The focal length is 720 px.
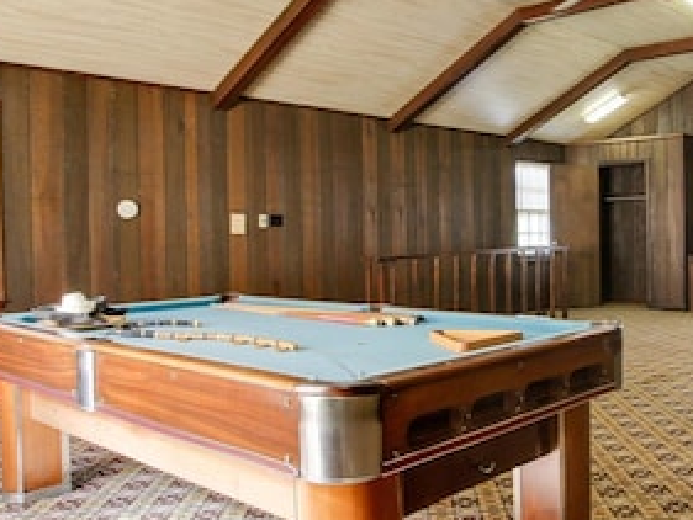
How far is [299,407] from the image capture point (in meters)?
1.88

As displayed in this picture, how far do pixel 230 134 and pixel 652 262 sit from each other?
6.39 metres

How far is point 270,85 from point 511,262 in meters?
4.19

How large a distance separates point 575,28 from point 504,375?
675 cm

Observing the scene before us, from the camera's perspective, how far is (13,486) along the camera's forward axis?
3.74 metres

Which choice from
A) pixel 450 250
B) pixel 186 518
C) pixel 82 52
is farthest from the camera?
pixel 450 250

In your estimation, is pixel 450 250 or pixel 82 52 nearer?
pixel 82 52

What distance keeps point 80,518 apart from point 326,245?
5042 mm

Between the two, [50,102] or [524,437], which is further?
[50,102]

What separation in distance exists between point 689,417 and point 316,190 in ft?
16.0

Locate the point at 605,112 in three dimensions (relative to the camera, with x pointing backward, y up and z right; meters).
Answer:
(-10.31, 2.24, 3.93)

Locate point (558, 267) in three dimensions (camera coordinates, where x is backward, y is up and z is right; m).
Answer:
(-9.94, -0.10, 3.07)

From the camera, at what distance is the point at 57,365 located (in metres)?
3.04

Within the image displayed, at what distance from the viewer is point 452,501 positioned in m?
3.36

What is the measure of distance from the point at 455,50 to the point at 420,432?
6.42 m

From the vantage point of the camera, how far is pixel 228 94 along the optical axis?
719 cm

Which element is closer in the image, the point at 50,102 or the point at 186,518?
the point at 186,518

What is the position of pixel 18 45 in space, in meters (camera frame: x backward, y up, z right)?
(-6.07, 1.66, -2.45)

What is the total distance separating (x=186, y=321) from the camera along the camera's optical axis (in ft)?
12.0

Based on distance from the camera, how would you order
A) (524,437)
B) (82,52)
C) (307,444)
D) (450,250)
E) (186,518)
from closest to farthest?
1. (307,444)
2. (524,437)
3. (186,518)
4. (82,52)
5. (450,250)

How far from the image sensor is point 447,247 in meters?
9.41

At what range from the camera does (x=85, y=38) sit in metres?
6.19

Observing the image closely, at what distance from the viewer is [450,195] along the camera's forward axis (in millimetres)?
9446
